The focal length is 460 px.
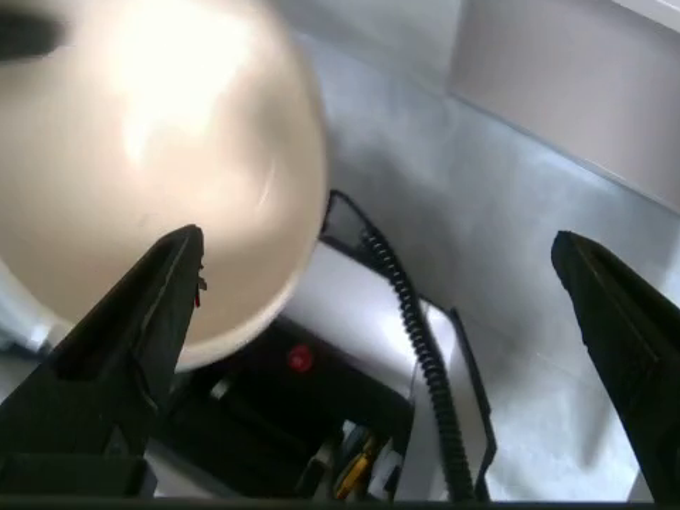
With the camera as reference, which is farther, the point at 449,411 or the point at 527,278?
the point at 527,278

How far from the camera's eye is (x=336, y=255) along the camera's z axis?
1.597 feet

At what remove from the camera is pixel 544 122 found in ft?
1.792

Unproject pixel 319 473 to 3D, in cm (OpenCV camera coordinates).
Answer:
(-2.3, 24.4, 51.7)

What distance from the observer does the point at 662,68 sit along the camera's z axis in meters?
0.519

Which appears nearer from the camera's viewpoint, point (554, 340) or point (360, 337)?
point (360, 337)

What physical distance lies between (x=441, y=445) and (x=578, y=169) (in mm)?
428

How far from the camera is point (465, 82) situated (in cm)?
57.1

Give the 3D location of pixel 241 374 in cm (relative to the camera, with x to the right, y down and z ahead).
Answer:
(-12.0, 14.7, 57.1)

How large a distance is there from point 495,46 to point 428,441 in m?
0.460

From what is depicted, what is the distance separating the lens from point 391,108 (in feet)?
2.277

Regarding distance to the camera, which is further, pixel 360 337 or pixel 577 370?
pixel 577 370

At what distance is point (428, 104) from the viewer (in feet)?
2.241

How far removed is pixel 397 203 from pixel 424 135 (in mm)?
107

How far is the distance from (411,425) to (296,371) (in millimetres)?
137

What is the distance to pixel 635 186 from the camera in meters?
0.530

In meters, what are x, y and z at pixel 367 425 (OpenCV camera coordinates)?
(0.031, 0.190, 0.516)

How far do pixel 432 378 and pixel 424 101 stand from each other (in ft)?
1.357

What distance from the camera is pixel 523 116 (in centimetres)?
55.1

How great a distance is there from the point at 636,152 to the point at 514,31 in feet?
0.655

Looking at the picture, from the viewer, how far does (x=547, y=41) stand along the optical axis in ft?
1.772
